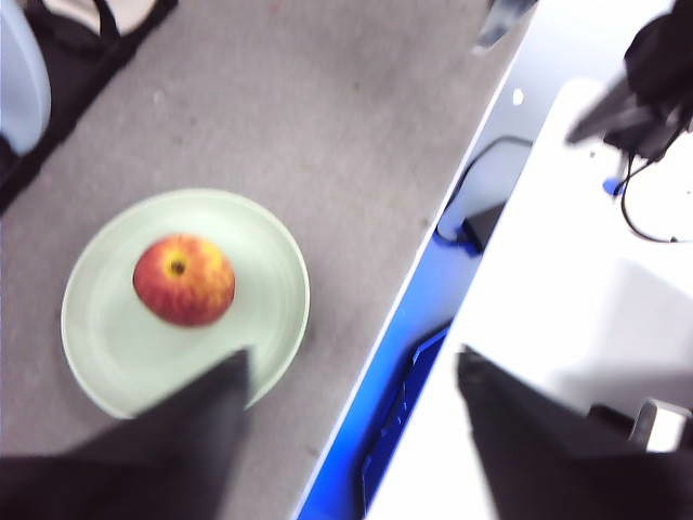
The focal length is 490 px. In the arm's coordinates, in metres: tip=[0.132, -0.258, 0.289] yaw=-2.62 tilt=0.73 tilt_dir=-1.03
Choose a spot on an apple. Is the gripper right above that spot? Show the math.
Apple: pixel (184, 278)
Where the gripper would land: (364, 422)
Offset right in the image: about -0.133 m
Offset up in the image: about 0.101 m
Image right, in the arm's axes = (cos(yaw), sin(yaw)) = (cos(-2.62), sin(-2.62)) = (-0.867, -0.498)
Image up, in the arm's axes = (-sin(yaw), cos(yaw)) = (0.498, -0.867)
Move = offset right * image right + offset up * image up = -0.133 * (-0.867, -0.498) + 0.101 * (0.498, -0.867) = (0.166, -0.021) m
Target = tip + move = (0.132, -0.258) + (0.166, -0.021) = (0.298, -0.279) m
Length of the move = sqrt(0.166^2 + (-0.021)^2) = 0.167 m
Lined up (within 0.02 m)? 0.167 >= 0.02, so no
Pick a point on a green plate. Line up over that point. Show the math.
Green plate: pixel (128, 358)
Where the gripper would land: (364, 422)
Offset right in the image: about -0.193 m
Offset up in the image: about 0.052 m
Image right, in the arm's axes = (cos(yaw), sin(yaw)) = (cos(-2.62), sin(-2.62)) = (-0.867, -0.498)
Image up, in the arm's axes = (-sin(yaw), cos(yaw)) = (0.498, -0.867)
Move = offset right * image right + offset up * image up = -0.193 * (-0.867, -0.498) + 0.052 * (0.498, -0.867) = (0.193, 0.051) m
Target = tip + move = (0.132, -0.258) + (0.193, 0.051) = (0.325, -0.207) m
Length of the move = sqrt(0.193^2 + 0.051^2) = 0.200 m
Lined up to begin with (within 0.02 m)? 0.200 >= 0.02, so no
